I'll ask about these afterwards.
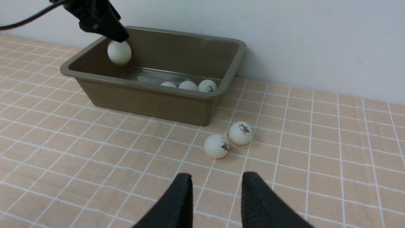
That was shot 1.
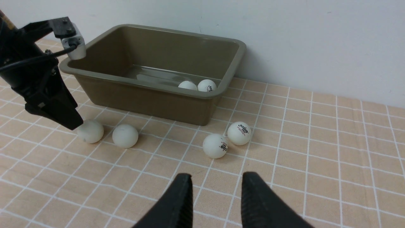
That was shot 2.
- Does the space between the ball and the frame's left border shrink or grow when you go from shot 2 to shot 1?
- grow
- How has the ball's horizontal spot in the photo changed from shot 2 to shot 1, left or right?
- right
